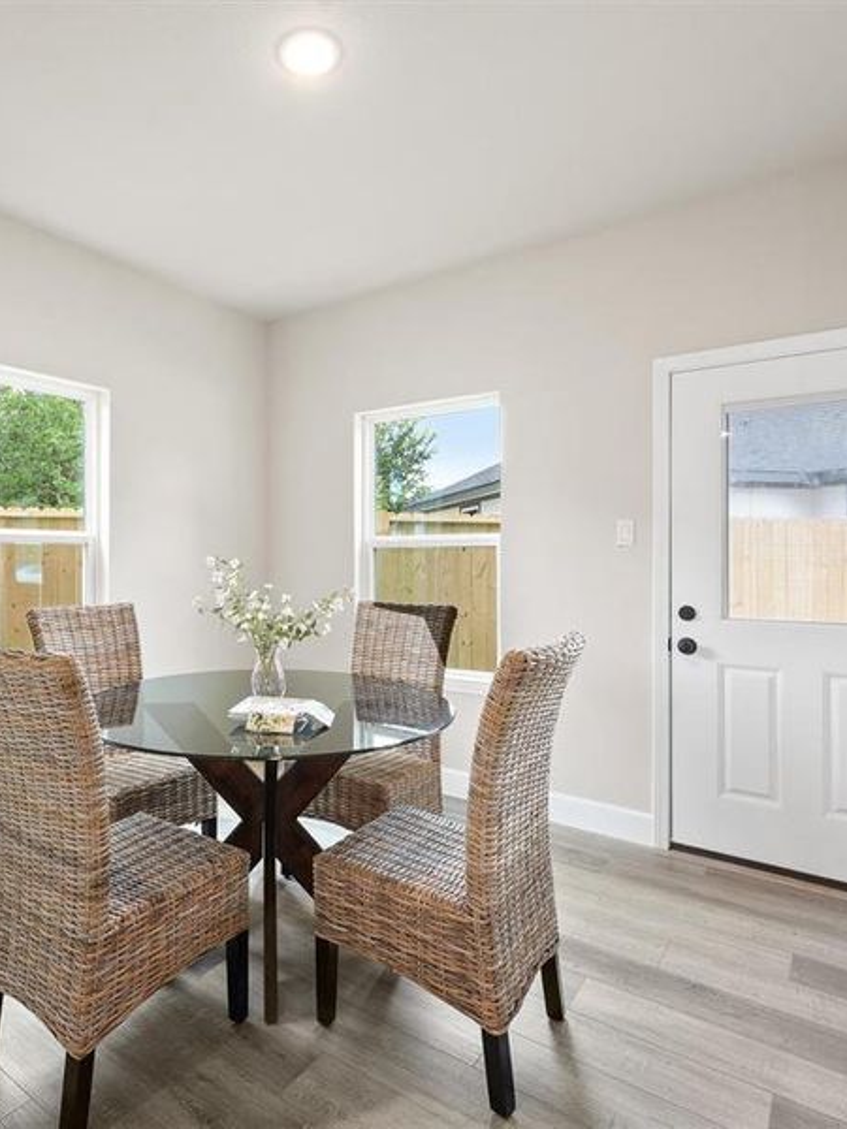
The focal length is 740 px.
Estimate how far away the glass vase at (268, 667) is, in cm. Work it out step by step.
Edge pixels: (268, 643), (268, 697)
Real size ≈ 16.7 cm
Size in the image = 697 - 643 = 54 px
Distance from the camera = focal length × real size / size in the image = 740 × 16.7 / 54 = 228.9 cm
